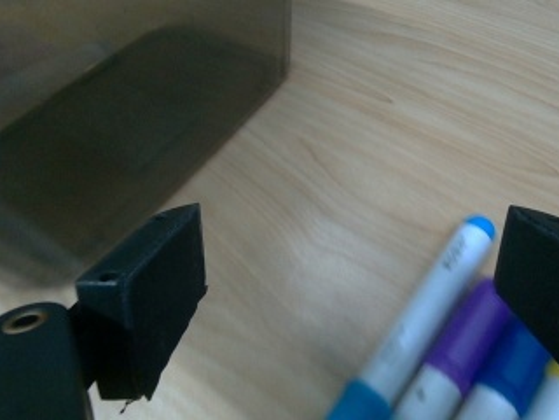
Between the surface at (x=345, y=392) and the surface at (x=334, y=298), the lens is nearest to the surface at (x=345, y=392).
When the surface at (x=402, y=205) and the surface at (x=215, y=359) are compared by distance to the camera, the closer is the surface at (x=215, y=359).
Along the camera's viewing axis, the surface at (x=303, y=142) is 214 millimetres out.
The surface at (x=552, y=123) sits 202 millimetres from the camera.
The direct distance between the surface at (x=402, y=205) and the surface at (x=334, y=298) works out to 59 millimetres.
